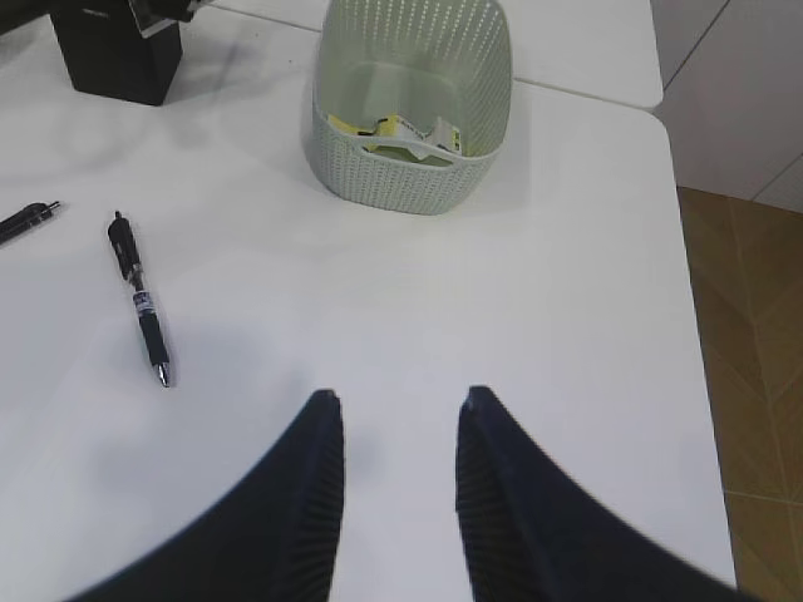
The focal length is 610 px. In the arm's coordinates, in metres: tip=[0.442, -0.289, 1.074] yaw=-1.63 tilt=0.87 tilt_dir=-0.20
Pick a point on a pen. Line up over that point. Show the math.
Pen: at (121, 235)
Spot straight below the gripper: (308, 515)
Error right in the picture ≈ -0.146 m
Error up in the picture ≈ 0.194 m
Picture right, in the arm's axes = (cos(yaw), sin(yaw)) = (cos(-1.63), sin(-1.63)) = (-0.059, -0.998)
Picture up, in the arm's axes = (-sin(yaw), cos(yaw)) = (0.998, -0.059)
Move = error right × picture right + error up × picture up = -0.146 × (-0.059, -0.998) + 0.194 × (0.998, -0.059) = (0.202, 0.134) m
New position = tip + move = (0.442, -0.289) + (0.202, 0.134) = (0.644, -0.155) m
Length of the move = √(0.202² + 0.134²) = 0.242 m
Already lined up (within 0.02 m)? 0.242 ≥ 0.02, so no
